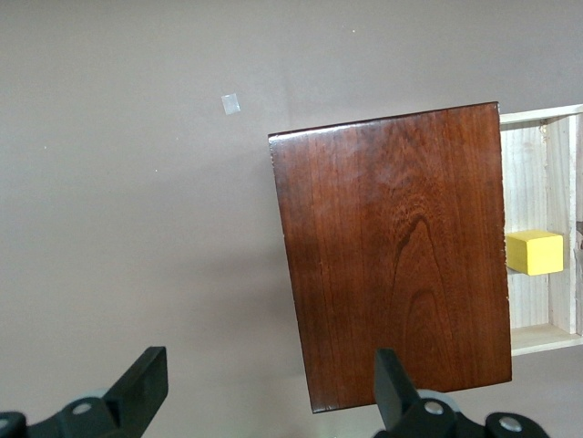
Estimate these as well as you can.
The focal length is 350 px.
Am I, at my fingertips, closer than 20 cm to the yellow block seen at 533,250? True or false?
False

